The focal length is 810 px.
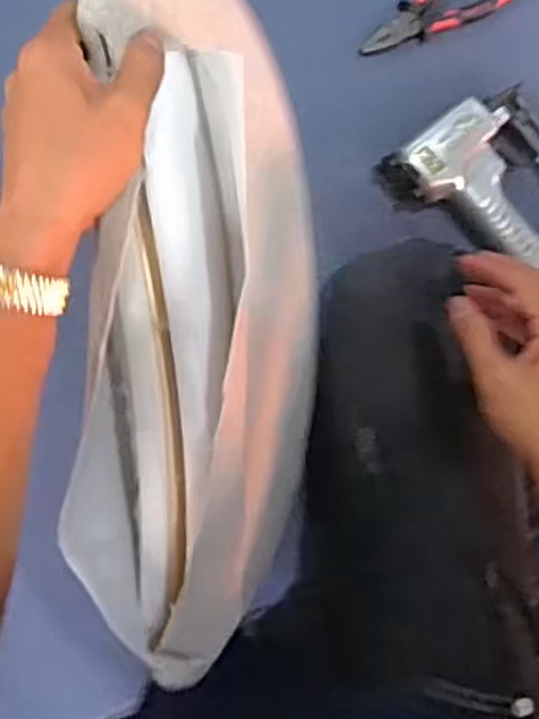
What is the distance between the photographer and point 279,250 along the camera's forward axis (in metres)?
0.541

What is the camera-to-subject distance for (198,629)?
50.3 cm

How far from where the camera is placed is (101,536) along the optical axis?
506 mm

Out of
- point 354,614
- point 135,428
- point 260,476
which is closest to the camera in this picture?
point 135,428

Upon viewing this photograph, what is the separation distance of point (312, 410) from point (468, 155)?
0.251 metres

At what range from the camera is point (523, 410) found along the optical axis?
1.650 feet

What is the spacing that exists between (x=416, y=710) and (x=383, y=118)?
0.447m

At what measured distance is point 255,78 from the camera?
0.503 m

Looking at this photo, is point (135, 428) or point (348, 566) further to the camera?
point (348, 566)

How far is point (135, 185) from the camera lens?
0.386 m

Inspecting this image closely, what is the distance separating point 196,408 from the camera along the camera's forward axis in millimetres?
443

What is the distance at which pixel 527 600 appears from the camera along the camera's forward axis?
1.934 feet

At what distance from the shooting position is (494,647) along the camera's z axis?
1.873 ft

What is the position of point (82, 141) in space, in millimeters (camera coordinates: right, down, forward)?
(-86, -100, 355)

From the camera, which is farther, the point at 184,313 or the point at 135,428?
the point at 135,428

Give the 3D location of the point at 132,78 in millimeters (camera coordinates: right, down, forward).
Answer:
(-65, -134, 365)

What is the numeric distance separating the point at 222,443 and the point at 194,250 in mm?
102

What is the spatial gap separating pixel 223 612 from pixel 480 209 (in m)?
0.385

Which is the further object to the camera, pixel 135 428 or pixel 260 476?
pixel 260 476

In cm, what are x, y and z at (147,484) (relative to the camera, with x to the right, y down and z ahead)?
(-7.3, 7.1, 48.4)

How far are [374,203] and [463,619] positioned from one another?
324mm

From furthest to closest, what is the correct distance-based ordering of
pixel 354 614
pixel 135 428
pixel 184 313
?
pixel 354 614 > pixel 135 428 > pixel 184 313

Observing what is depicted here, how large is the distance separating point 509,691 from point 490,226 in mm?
340
